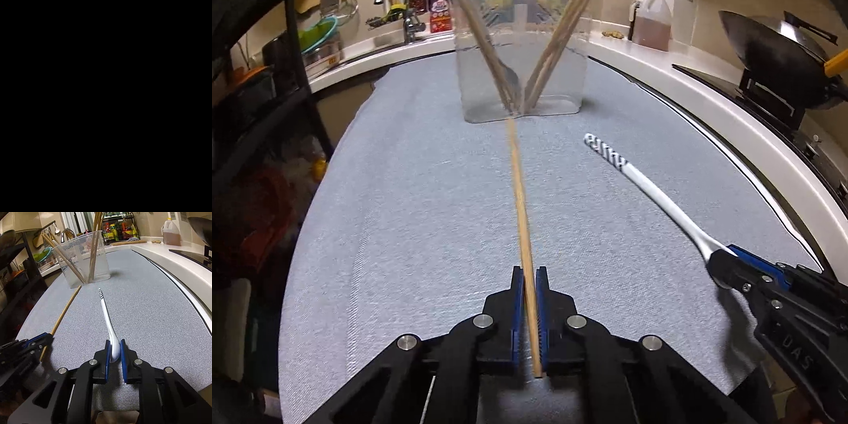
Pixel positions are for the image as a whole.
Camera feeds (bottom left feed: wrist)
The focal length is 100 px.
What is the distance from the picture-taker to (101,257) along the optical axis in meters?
0.253

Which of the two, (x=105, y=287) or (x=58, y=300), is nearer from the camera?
(x=105, y=287)

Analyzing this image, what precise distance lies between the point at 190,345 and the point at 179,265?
0.180 metres

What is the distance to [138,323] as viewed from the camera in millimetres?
148

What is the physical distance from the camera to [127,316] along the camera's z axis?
163 mm

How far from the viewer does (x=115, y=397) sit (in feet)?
0.274

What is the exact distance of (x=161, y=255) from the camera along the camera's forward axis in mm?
227

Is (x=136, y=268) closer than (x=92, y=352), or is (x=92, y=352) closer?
(x=92, y=352)

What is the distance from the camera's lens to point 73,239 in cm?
20.0

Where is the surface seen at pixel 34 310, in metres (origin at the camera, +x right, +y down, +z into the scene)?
(-0.265, -0.029, 0.298)

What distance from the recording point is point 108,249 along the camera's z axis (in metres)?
0.629

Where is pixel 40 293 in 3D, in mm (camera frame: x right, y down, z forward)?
(-667, -247, 833)

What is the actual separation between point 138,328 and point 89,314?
0.327 ft

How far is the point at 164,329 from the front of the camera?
12.7cm

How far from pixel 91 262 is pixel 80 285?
0.264 ft

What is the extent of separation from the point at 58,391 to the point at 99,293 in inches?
8.77

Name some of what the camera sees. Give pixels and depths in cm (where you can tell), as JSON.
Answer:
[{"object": "holder", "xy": [85, 261], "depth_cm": 26.0}, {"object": "spice rack", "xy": [120, 230]}, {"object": "white spoon", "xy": [106, 313], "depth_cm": 17.9}, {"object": "chopstick", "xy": [64, 313], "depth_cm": 22.1}]

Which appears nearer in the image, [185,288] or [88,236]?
[185,288]
